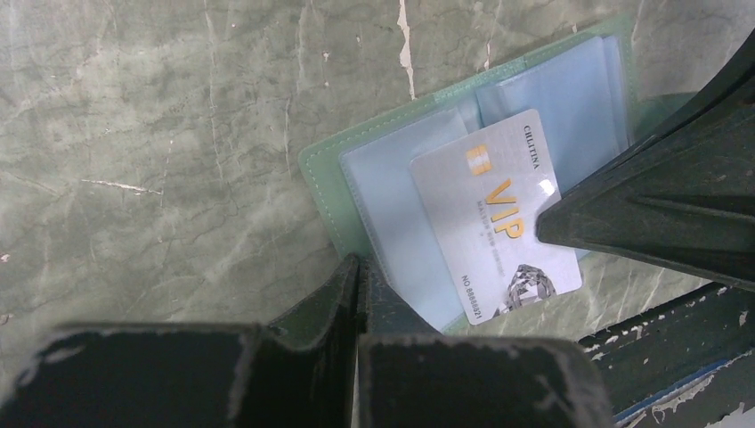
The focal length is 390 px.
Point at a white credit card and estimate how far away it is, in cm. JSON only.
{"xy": [490, 223], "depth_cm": 16.2}
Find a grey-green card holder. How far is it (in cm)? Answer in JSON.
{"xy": [321, 167], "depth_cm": 14.2}
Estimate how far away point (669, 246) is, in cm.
14.1
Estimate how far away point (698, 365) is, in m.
0.267
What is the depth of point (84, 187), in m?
0.116
